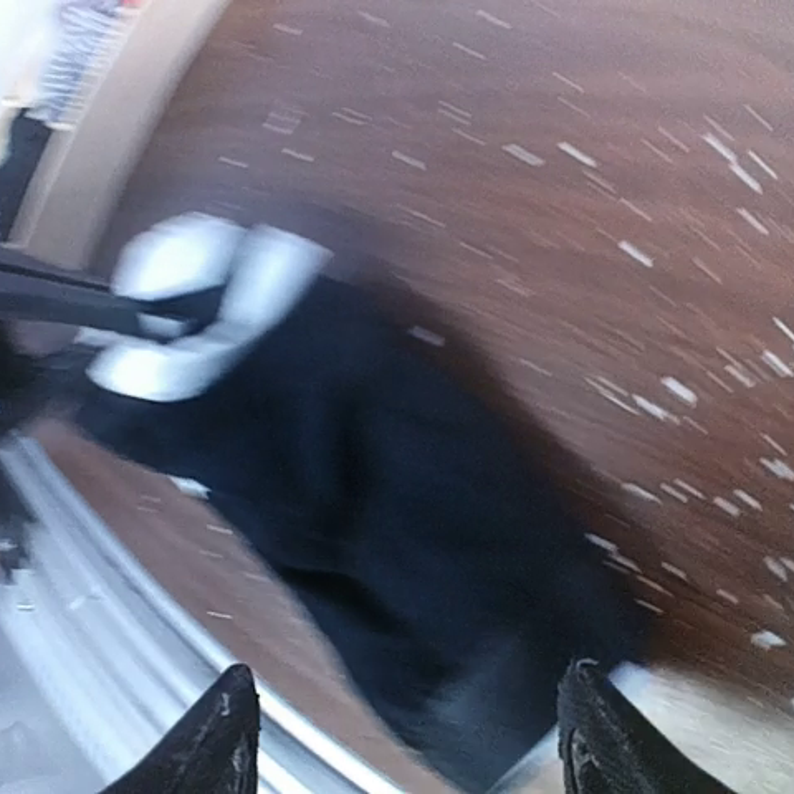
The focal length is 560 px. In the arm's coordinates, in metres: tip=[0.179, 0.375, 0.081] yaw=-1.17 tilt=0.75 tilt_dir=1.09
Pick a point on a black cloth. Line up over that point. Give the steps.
Black cloth: at (386, 495)
Going straight down, the gripper lands at: (530, 612)
Gap right in the image ≈ -0.046 m
Gap up in the image ≈ 0.035 m
Image right, in the arm's axes = (cos(yaw), sin(yaw)) = (cos(-1.17), sin(-1.17)) = (0.390, -0.921)
Image up, in the arm's axes = (-sin(yaw), cos(yaw)) = (0.921, 0.390)
Move = gap right × image right + gap up × image up = -0.046 × (0.390, -0.921) + 0.035 × (0.921, 0.390) = (0.014, 0.056) m
Goal = tip + move = (0.179, 0.375) + (0.014, 0.056) = (0.193, 0.431) m
Distance to move = √(0.014² + 0.056²) = 0.058 m
Lined up already (within 0.02 m)? 0.058 ≥ 0.02, so no
